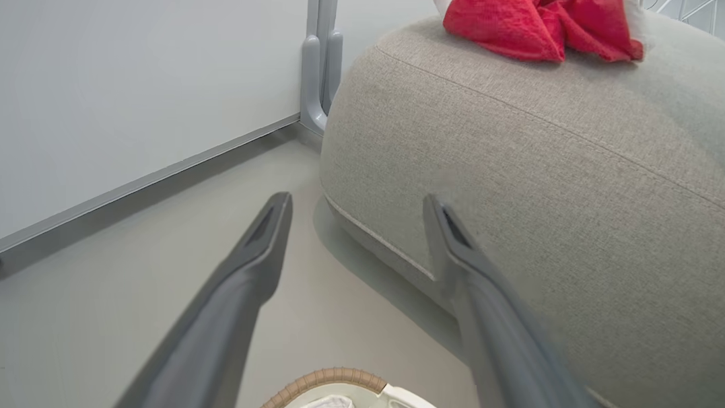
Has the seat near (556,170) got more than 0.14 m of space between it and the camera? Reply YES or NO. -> YES.
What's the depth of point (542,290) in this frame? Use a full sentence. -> From the viewpoint of this photo, point (542,290) is 0.313 m away.
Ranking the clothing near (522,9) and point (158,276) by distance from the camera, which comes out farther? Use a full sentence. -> Between the clothing near (522,9) and point (158,276), the more distant from the lens is point (158,276).
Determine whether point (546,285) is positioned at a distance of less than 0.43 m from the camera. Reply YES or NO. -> YES.
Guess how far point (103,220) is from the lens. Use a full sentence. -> The depth at point (103,220) is 0.503 m.
